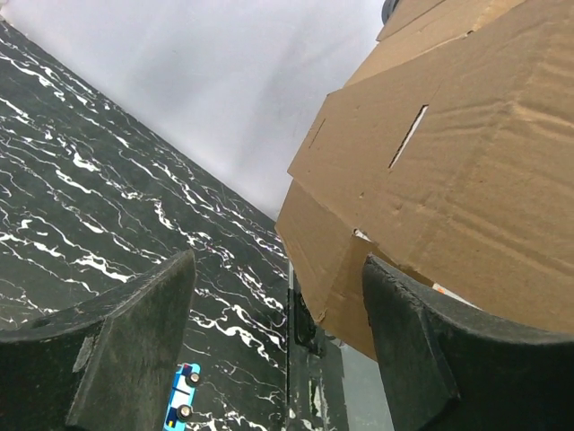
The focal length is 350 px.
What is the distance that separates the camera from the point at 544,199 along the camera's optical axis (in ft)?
0.366

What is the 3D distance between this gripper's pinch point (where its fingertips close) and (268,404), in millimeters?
384

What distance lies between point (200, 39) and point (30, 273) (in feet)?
1.783

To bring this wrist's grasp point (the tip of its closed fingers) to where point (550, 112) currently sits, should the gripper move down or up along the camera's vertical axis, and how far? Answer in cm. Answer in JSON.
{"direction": "up", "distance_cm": 5.2}

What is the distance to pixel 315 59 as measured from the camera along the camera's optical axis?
2.354 feet

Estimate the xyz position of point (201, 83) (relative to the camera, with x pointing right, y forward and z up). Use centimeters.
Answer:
(-16.7, 73.8, 28.4)

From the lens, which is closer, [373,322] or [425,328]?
[425,328]

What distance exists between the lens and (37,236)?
1.303 ft

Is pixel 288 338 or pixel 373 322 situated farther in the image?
pixel 288 338

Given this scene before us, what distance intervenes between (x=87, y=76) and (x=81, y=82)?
0.032 meters

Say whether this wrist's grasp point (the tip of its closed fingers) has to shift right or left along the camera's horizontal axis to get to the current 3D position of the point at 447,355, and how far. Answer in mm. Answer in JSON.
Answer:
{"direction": "right", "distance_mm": 37}

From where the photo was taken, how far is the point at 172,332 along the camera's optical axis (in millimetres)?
120

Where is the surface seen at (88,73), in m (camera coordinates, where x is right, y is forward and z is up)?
(-0.393, 0.711, 0.296)

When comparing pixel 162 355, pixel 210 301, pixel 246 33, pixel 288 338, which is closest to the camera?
pixel 162 355

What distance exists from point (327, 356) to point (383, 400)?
0.143 m

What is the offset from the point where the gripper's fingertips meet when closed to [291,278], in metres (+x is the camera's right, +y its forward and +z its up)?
(0.023, 0.569, -0.105)

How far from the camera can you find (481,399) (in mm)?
62

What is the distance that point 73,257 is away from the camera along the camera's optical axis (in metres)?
0.412

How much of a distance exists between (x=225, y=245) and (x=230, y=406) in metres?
0.287

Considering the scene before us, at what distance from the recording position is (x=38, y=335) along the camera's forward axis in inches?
2.36

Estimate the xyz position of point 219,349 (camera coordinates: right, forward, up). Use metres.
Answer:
(-0.082, 0.467, -0.176)

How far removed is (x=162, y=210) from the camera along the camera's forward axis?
0.586 metres

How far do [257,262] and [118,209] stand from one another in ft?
0.888

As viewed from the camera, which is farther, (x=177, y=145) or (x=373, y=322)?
(x=177, y=145)

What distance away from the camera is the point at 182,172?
71.4 cm

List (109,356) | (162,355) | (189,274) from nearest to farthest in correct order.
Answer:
(109,356) → (162,355) → (189,274)

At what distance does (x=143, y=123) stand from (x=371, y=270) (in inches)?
28.74
